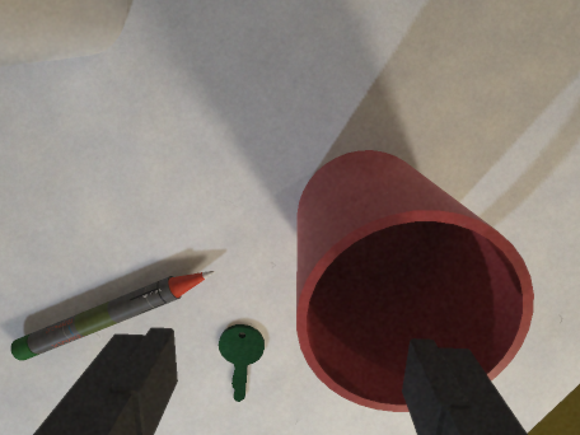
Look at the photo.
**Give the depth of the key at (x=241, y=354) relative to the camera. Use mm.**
232 mm

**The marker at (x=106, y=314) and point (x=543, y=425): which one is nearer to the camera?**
the marker at (x=106, y=314)

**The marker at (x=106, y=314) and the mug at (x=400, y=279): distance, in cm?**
15.6 cm

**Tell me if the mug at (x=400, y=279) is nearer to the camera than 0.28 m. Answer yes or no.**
yes

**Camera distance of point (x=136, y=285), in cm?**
22.3 cm

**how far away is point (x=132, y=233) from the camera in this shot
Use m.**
0.213 m

